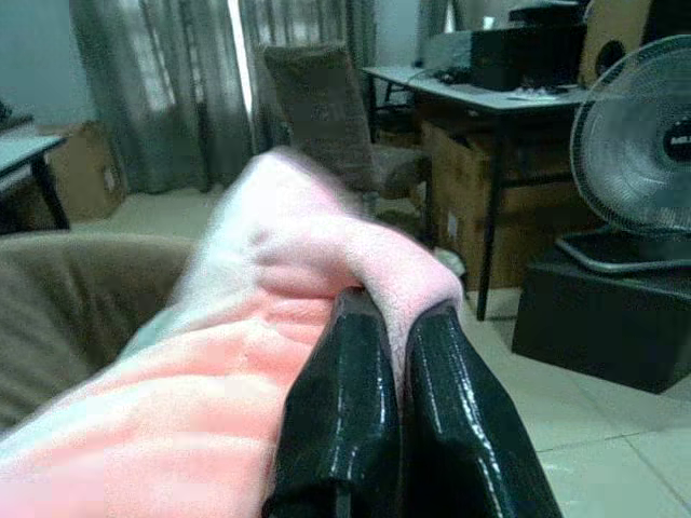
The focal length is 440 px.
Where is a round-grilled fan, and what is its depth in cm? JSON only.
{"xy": [637, 152], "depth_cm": 101.4}
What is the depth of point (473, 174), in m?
1.371
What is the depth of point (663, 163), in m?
1.002
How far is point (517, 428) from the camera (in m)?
0.061
